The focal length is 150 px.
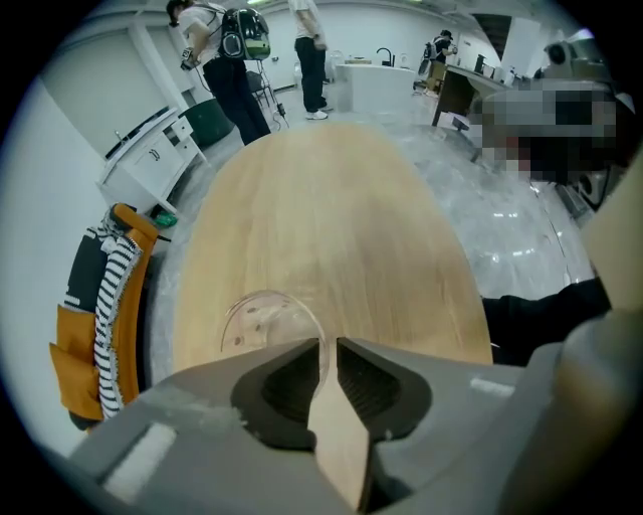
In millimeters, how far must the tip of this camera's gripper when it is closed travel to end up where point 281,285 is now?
120

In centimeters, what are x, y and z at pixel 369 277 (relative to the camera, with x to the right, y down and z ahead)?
(5.8, 2.2, 19.3)

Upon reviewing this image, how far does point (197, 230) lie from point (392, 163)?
1.469 feet

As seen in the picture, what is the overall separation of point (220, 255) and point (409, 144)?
62.80 inches

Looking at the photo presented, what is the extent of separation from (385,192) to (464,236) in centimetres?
81.5

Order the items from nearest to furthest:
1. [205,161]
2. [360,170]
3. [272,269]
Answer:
1. [272,269]
2. [360,170]
3. [205,161]

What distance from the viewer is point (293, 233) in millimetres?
236

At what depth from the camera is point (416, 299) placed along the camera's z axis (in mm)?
173

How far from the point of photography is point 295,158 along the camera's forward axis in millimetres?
314

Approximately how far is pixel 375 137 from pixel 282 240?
35.8 centimetres

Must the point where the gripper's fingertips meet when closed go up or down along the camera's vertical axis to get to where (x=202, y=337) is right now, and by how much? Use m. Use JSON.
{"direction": "down", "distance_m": 0.073}

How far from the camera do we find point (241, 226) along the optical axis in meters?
0.258

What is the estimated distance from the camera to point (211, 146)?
163.4 centimetres

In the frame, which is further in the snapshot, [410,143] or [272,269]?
[410,143]

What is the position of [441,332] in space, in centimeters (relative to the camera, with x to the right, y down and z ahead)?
(14.7, 9.1, 15.2)

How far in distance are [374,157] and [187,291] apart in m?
0.467

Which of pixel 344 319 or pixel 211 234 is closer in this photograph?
pixel 344 319

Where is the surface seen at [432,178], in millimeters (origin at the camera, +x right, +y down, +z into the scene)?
(759, -576, 861)

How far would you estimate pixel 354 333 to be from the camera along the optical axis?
171 millimetres

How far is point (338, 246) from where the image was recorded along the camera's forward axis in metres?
0.216

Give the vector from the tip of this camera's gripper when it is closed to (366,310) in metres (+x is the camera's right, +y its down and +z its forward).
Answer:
(0.043, 0.009, 0.069)

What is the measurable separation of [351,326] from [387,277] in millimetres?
78

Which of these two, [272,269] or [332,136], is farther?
[332,136]

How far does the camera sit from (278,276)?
0.213m

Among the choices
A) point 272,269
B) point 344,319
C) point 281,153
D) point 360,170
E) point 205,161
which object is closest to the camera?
point 344,319

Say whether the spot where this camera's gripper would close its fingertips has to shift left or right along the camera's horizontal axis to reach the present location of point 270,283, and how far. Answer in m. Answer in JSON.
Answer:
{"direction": "left", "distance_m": 0.086}

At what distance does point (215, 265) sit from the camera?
0.236m
